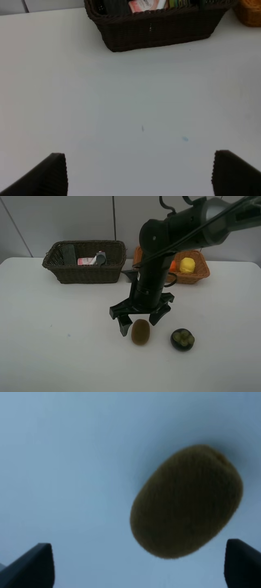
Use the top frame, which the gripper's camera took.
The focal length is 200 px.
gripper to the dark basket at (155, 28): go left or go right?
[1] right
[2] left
[1]
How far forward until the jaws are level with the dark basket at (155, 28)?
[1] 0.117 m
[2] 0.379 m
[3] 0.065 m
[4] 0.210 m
[2]
